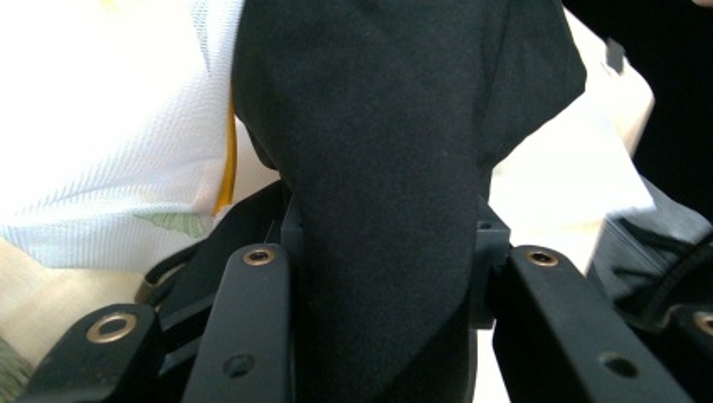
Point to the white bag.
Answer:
[110,126]

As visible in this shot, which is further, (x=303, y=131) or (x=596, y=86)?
(x=596, y=86)

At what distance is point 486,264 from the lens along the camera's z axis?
8.1 centimetres

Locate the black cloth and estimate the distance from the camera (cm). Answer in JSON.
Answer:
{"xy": [387, 168], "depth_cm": 7.4}

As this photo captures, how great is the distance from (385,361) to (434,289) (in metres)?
0.017

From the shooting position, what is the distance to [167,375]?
0.061m

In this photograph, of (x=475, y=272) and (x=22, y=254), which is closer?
(x=475, y=272)

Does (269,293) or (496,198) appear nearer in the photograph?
(269,293)

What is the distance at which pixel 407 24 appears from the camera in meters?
0.078

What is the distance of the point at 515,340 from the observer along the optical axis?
0.070 metres

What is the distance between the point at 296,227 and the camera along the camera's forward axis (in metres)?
0.080

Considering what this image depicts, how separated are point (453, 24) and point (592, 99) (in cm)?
33.0

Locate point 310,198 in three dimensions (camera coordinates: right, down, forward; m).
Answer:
(-0.010, -0.001, 0.075)

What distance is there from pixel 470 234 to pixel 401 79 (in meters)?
0.035

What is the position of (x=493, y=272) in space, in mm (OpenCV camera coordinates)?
(30, 16, 81)

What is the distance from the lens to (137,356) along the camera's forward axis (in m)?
0.054

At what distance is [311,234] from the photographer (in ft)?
0.245

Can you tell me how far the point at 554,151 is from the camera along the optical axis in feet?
0.961

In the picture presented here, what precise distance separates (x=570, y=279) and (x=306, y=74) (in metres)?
0.068
